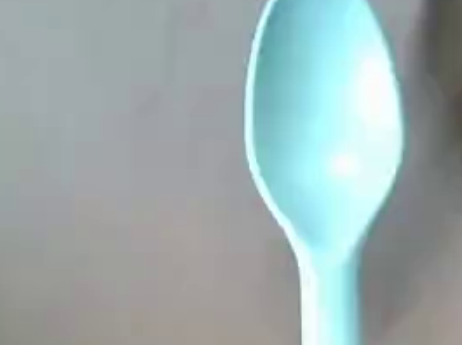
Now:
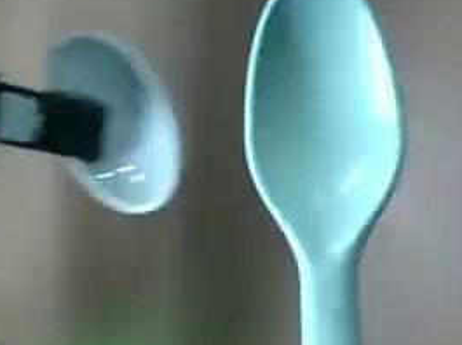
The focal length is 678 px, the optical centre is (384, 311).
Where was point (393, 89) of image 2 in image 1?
moved
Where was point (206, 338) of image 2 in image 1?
out of view
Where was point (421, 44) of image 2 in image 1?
out of view
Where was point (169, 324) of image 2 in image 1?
out of view
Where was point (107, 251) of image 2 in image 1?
out of view
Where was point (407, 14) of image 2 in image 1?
out of view
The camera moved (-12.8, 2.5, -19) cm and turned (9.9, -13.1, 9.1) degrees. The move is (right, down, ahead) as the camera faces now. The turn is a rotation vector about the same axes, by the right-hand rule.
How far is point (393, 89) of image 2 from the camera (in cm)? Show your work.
Same point in image 1: it moved, so can't triangulate
Depth by eye ≈ 14.1 cm
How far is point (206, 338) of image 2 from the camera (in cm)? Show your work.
Same point in image 1: out of view, so can't triangulate
Depth by eye ≈ 61.4 cm
